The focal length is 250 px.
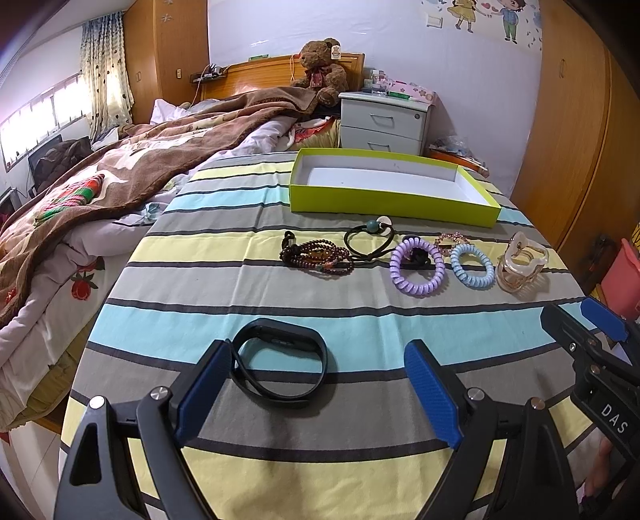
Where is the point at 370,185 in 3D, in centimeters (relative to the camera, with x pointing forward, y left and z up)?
(32.5, -7.6, 12.7)

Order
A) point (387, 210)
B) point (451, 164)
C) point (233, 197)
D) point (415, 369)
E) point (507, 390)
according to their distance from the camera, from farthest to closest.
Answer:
point (451, 164) → point (233, 197) → point (387, 210) → point (507, 390) → point (415, 369)

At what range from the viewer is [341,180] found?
0.34 meters

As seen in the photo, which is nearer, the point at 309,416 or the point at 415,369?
the point at 415,369

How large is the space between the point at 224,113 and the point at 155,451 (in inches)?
55.15

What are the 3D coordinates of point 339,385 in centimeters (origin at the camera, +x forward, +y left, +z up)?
(14.1, -1.4, -6.8)

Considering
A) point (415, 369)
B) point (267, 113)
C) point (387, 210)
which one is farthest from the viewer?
point (267, 113)

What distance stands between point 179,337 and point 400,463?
172 millimetres

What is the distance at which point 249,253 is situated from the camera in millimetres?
225

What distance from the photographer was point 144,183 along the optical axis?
47.4 cm

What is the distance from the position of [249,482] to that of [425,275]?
210 millimetres

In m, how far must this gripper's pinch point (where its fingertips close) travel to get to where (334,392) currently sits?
0.04

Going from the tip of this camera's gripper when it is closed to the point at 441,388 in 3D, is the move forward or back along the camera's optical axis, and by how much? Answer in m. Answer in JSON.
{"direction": "back", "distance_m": 0.054}

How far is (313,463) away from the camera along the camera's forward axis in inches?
4.18

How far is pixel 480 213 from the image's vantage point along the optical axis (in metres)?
0.26

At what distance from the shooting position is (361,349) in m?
0.16

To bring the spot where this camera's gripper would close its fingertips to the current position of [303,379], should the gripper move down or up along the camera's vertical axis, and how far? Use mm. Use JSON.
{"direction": "down", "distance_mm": 30}

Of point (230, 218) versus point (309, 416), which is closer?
point (309, 416)

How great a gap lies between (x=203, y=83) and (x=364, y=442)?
2.43m

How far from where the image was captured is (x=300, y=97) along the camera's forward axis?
39.26 inches

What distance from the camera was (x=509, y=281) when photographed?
18.7 cm

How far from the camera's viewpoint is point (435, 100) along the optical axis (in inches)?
38.71

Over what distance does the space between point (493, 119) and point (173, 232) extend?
62.33 inches

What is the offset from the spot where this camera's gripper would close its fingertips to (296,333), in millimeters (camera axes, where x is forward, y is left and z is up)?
(21, 12, -2)

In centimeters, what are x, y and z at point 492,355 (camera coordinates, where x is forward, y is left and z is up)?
(14.8, -13.7, -6.3)

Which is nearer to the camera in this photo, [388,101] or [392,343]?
[392,343]

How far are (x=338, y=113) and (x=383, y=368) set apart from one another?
1220 millimetres
